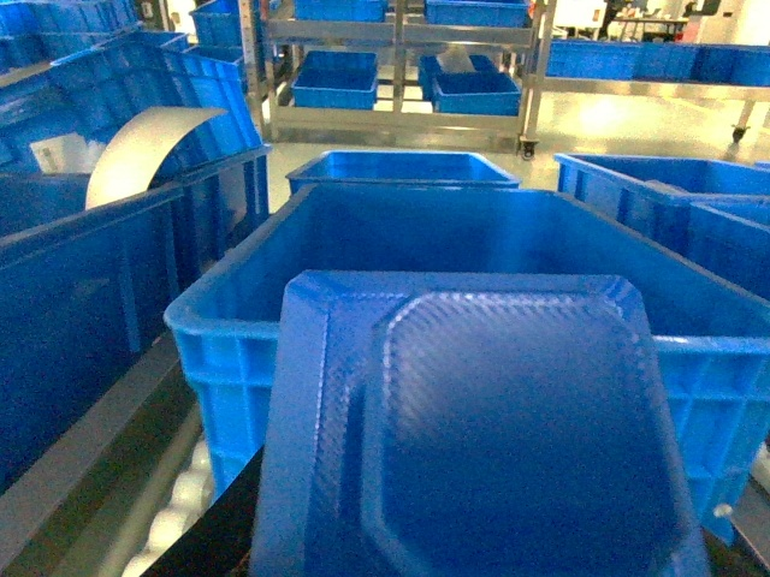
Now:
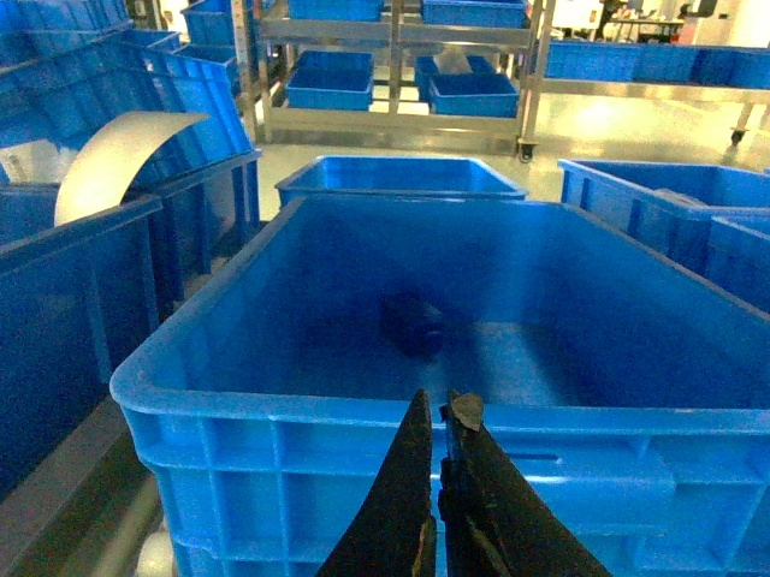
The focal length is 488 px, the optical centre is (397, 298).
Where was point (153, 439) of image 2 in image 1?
[198, 360]
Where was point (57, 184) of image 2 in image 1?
[87, 174]
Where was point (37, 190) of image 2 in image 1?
[68, 180]
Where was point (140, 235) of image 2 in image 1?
[164, 219]
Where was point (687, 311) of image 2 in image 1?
[655, 279]
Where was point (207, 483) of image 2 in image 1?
[241, 396]
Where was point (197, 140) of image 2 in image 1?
[213, 134]
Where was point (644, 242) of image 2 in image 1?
[632, 228]
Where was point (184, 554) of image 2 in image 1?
[219, 463]
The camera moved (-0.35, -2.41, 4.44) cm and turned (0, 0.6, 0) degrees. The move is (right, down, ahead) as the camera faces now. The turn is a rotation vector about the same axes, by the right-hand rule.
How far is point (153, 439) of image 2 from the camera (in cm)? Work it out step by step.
Same point in image 1: (198, 360)
Lens distortion: small
With the camera's turn undone = (198, 360) rotated by (0, -0.6, 0) degrees = (192, 360)
Shift in y = 360 - 439 = -79 px
Pixels from centre = 360 - 298 = 62 px
Depth = (focal length · move down - pixels from centre · move ahead) / shift = (488 · (-2.41) - 62 · 4.44) / (-79) = (-1176.08 - 275.28) / (-79) = -1451.36 / (-79) = 18.4 cm
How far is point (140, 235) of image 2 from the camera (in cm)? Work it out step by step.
Same point in image 1: (164, 219)
Lens distortion: small
With the camera's turn undone = (164, 219) rotated by (0, -0.6, 0) degrees = (158, 219)
Shift in x = 158 - 140 = 18 px
Pixels from centre = 158 - 397 = -239 px
Depth = (focal length · move right - pixels from centre · move ahead) / shift = (488 · (-0.35) - (-239) · 4.44) / 18 = (-170.8 - (-1061.16)) / 18 = 890.36 / 18 = 49.5 cm
